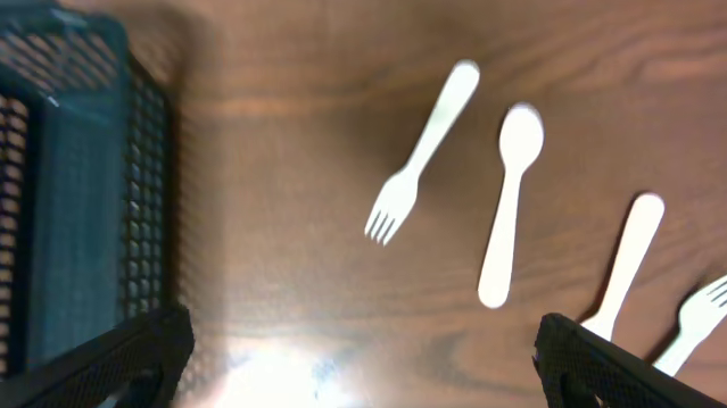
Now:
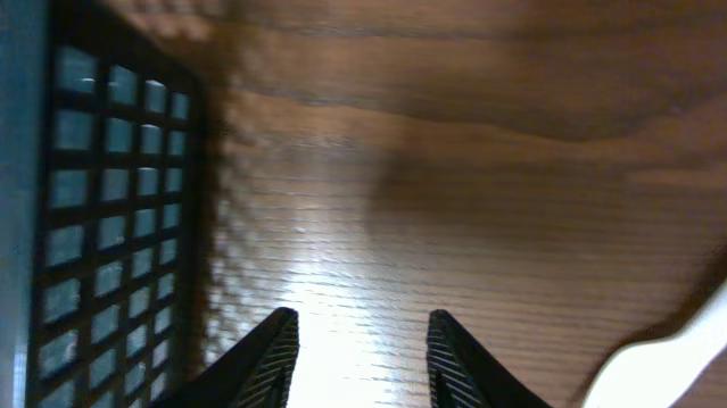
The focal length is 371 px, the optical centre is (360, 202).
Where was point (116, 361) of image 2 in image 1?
[140, 195]
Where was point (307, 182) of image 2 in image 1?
[224, 136]
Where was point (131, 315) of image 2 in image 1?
[144, 180]
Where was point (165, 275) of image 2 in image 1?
[157, 177]
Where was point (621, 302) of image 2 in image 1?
[384, 163]
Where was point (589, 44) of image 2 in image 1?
[342, 55]
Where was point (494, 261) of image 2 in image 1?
[320, 156]
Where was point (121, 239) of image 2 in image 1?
[140, 142]
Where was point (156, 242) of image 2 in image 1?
[152, 156]
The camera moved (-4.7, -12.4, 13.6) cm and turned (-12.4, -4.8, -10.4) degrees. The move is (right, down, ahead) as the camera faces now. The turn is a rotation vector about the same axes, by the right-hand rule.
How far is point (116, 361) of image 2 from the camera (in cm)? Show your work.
In image 1: (140, 195)
Lens distortion: small
Corrected for the turn = (140, 195) rotated by (12.4, 4.8, 10.4) degrees = (185, 78)
Disparity in y = 78 − 361 = -283 px
Pixels from centre = 78 − 202 = -124 px
Depth = (focal length × move down − pixels from centre × move ahead) / disparity = (371 × (-12.4) − (-124) × 13.6) / (-283) = (-4600.4 − (-1686.4)) / (-283) = -2914 / (-283) = 10.3 cm
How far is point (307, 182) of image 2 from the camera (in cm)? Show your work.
In image 1: (224, 136)
Lens distortion: small
Corrected for the turn = (224, 136) rotated by (12.4, 4.8, 10.4) degrees = (272, 29)
Disparity in y = 29 − 182 = -153 px
Pixels from centre = 29 − 202 = -173 px
Depth = (focal length × move down − pixels from centre × move ahead) / disparity = (371 × (-12.4) − (-173) × 13.6) / (-153) = (-4600.4 − (-2352.8)) / (-153) = -2247.6 / (-153) = 14.7 cm
